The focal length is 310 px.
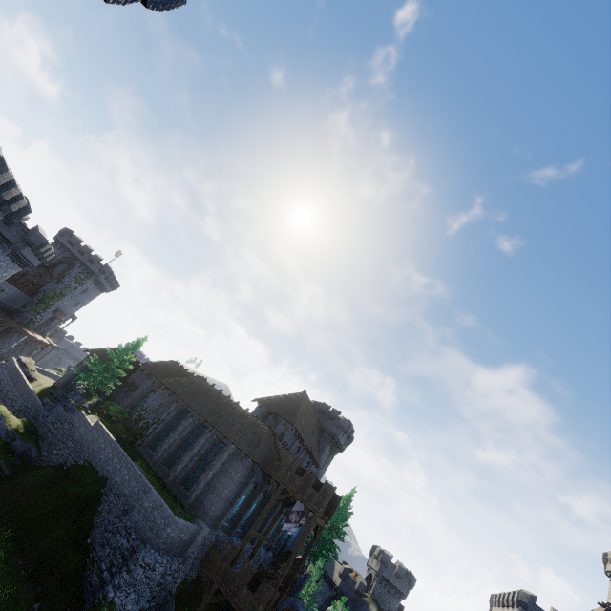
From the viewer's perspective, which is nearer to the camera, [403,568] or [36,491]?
[36,491]

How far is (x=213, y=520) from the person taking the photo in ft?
84.5

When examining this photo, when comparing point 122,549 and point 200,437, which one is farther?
point 200,437

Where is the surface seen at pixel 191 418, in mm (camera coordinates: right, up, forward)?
(-11623, -11526, 31125)

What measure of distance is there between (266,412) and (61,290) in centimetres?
4738

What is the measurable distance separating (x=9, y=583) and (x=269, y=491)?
20.3 metres

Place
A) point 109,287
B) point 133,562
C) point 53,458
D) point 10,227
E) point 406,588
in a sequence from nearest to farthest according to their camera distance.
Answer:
point 133,562, point 53,458, point 10,227, point 406,588, point 109,287

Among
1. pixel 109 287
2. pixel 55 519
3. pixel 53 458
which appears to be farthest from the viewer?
pixel 109 287

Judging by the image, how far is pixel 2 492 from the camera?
2253cm

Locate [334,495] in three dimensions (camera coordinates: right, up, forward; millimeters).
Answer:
(2696, -17543, 28281)

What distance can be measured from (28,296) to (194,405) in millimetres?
43685

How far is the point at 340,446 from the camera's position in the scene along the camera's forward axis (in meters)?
53.1

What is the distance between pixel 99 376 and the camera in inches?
1335

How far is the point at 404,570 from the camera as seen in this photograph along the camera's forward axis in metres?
53.4

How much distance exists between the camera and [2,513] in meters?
21.0

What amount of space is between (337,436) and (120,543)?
35.3 meters

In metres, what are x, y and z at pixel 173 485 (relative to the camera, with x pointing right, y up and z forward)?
(-11.73, -15.97, 27.11)

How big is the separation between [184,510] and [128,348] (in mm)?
18940

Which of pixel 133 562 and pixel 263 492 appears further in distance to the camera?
pixel 263 492

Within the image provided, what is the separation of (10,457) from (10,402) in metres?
10.1

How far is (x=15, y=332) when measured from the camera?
5003 centimetres

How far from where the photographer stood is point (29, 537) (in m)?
19.8

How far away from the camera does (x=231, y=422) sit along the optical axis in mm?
30625
